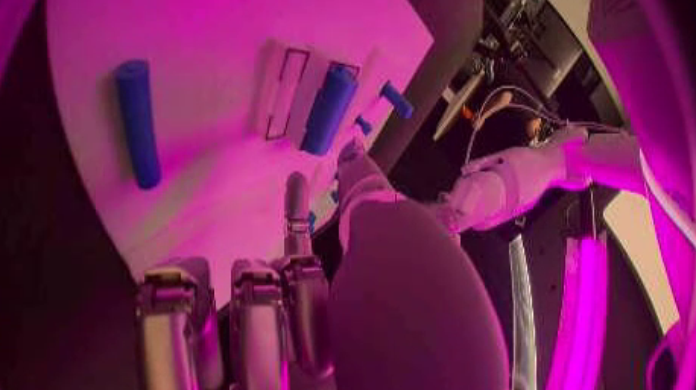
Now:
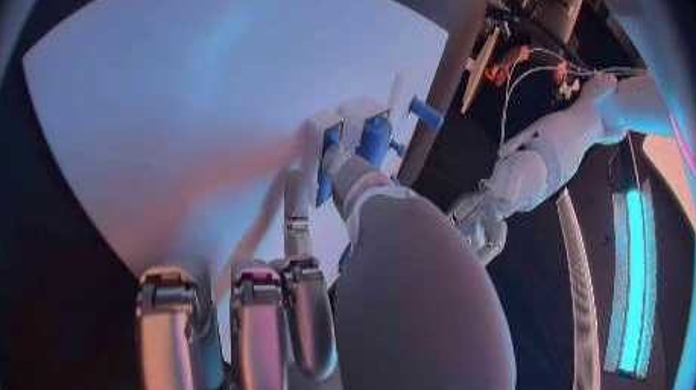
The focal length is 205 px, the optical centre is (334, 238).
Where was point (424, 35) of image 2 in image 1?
[410, 27]
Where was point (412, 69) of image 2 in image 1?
[391, 51]
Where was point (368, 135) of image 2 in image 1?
[334, 80]
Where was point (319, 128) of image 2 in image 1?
[286, 47]
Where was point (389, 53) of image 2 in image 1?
[371, 20]
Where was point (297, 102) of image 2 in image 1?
[269, 13]
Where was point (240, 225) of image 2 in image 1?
[184, 120]
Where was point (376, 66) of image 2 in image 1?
[355, 24]
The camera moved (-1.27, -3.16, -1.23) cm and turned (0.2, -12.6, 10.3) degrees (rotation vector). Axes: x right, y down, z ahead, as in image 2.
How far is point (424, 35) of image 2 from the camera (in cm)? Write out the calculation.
Match in image 1: (410, 27)
Lens distortion: too large to triangulate
Depth by eye: about 17.0 cm
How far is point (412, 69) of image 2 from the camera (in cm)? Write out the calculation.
Match in image 1: (391, 51)
Lens distortion: too large to triangulate
Depth by eye: about 19.0 cm
